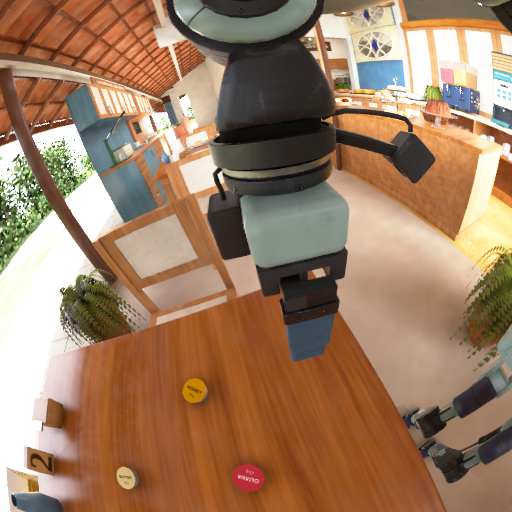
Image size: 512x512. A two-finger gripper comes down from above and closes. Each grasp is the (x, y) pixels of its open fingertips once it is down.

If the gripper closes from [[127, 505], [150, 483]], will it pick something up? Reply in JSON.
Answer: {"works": false, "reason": "misses"}

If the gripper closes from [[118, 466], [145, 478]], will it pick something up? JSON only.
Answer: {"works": true}

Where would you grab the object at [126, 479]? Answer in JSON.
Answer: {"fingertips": [[127, 462], [134, 493]]}

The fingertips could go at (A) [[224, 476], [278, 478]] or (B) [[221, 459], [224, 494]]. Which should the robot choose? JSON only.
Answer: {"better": "A", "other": "misses"}

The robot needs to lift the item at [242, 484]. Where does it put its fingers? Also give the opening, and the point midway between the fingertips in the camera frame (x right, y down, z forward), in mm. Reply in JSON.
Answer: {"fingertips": [[238, 460], [263, 493]], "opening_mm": 66, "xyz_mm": [-8, 314, 198]}

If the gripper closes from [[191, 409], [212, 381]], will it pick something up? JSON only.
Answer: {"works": true}

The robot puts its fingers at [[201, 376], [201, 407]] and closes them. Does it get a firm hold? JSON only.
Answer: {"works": true}

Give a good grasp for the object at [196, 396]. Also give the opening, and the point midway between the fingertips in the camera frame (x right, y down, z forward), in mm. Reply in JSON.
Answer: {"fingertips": [[189, 407], [205, 376]], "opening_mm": 66, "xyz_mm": [-101, 235, 319]}

